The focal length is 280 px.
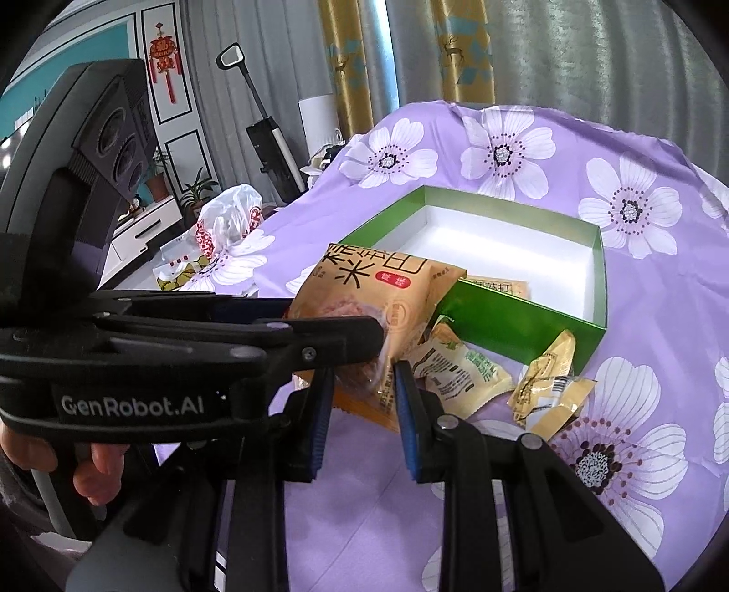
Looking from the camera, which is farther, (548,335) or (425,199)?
(425,199)

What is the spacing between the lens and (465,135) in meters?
0.53

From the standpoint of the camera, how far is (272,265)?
41.2 cm

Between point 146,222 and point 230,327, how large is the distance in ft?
7.26

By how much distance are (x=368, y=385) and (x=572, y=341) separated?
0.17 metres

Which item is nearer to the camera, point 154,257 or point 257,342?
point 257,342

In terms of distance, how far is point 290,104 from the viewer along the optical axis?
1.25 m

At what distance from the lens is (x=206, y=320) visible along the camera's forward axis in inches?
4.86

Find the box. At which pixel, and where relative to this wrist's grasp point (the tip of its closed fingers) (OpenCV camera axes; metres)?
[515, 324], offset (0.122, -0.015, 0.078)

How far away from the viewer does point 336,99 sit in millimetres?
1098

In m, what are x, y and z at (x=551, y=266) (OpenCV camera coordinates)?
(0.254, -0.042, 0.321)

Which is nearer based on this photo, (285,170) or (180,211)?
(285,170)

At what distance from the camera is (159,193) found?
5.442 feet

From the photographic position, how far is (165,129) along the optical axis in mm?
1521

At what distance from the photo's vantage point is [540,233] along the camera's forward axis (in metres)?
0.33

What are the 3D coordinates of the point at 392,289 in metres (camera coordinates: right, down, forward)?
(0.012, -0.004, 0.127)

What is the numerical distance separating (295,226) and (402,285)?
0.43 meters

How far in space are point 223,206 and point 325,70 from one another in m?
0.92
